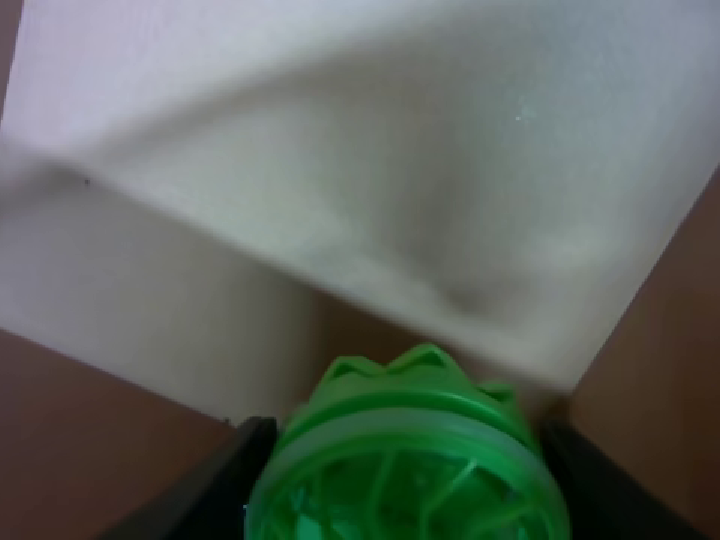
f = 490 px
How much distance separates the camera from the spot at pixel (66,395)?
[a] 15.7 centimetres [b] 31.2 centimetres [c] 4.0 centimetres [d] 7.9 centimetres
a
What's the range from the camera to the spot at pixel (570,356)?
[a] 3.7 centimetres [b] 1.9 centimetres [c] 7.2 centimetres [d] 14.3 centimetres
d
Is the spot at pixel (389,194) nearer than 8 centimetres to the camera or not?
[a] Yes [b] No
b
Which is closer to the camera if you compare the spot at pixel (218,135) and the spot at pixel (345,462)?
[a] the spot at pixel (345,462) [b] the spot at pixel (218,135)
a
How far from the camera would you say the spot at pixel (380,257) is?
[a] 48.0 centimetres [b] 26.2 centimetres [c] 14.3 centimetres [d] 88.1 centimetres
c
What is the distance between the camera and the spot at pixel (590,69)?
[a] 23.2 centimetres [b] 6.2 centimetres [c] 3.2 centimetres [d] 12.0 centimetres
d
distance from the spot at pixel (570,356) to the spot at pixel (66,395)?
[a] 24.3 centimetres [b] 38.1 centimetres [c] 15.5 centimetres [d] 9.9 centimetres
c
